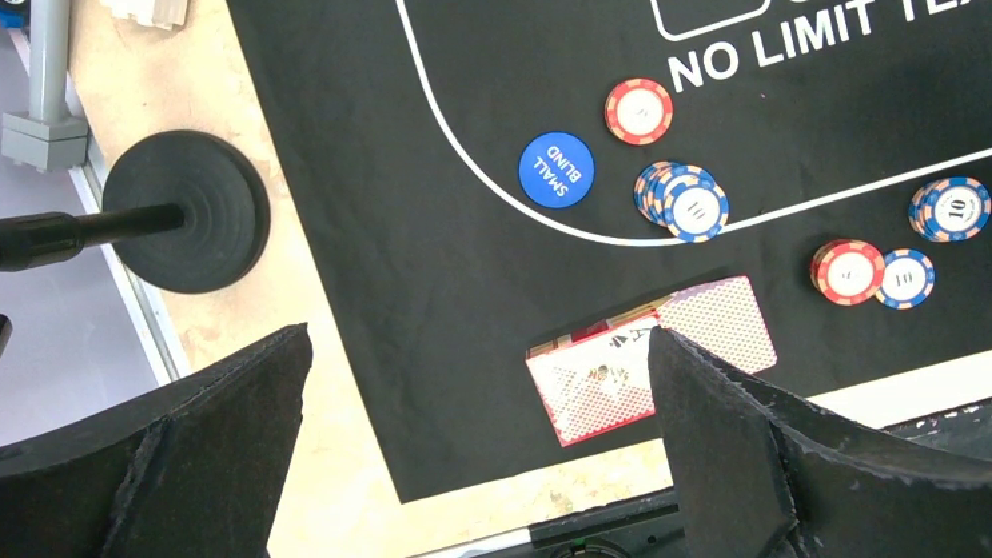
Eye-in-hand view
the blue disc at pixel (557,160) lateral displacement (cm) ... right by 3.9
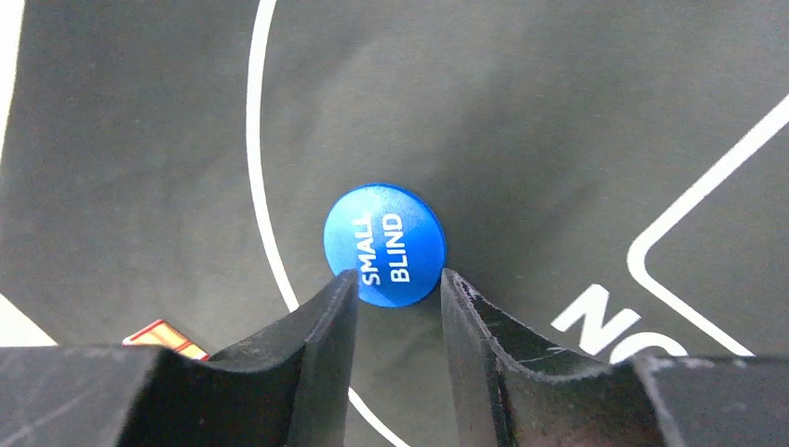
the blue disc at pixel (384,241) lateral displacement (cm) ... left by 0.4
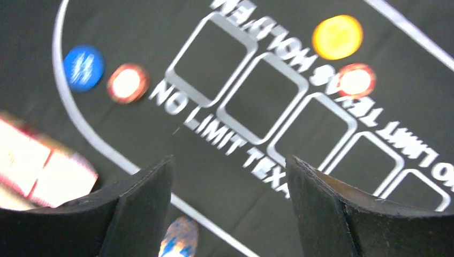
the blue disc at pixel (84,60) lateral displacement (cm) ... left by 17.9
